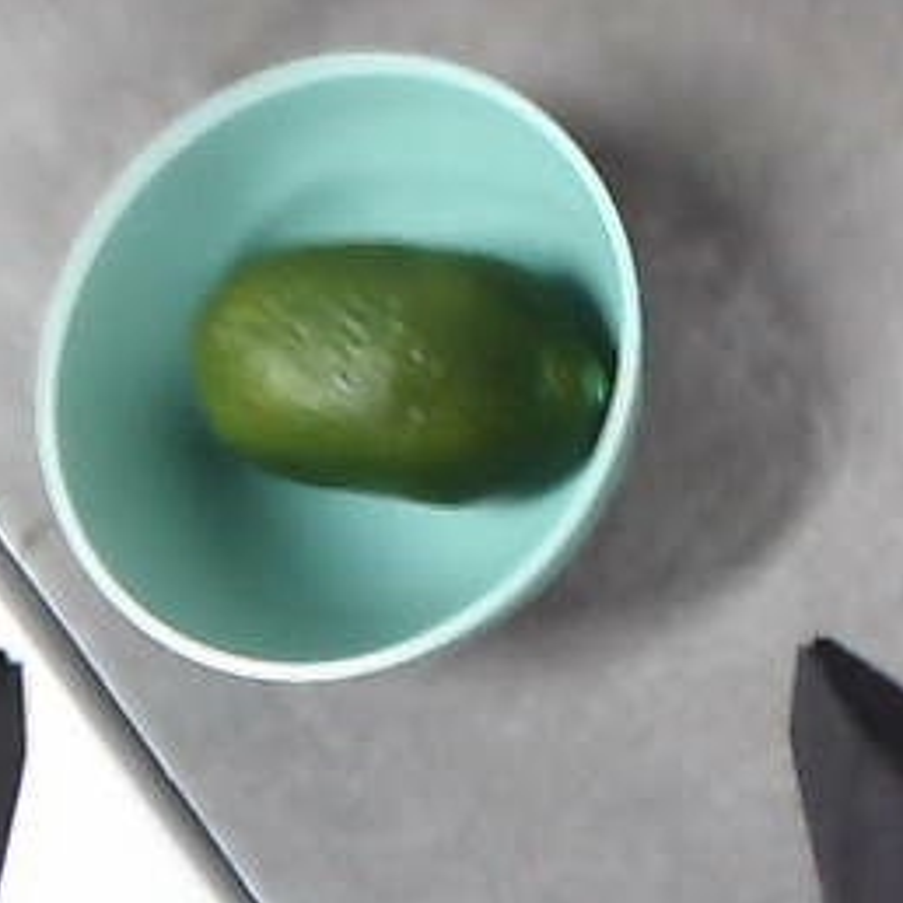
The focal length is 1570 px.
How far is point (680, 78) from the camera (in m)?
0.344
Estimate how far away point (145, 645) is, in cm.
35.3
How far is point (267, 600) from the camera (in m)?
0.309
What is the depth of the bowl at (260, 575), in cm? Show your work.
True span ≈ 12.0 cm
Edges: (337, 57), (337, 677)
Span in the image = 677 - 57 = 620 px
Depth = focal length · true span / span in the image = 1570 · 12.0 / 620 = 30.4 cm
